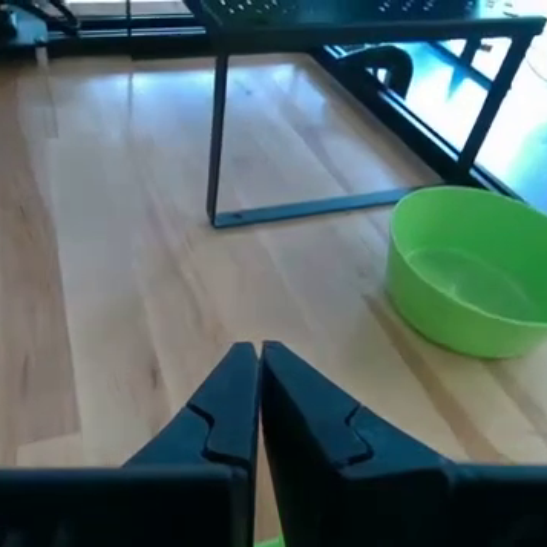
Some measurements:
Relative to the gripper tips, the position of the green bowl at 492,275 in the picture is higher.
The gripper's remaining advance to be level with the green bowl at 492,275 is 0.219 m.
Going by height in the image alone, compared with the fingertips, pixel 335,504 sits lower.
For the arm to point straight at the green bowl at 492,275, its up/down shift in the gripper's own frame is 0.060 m down.
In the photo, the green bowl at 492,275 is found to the right of the gripper.
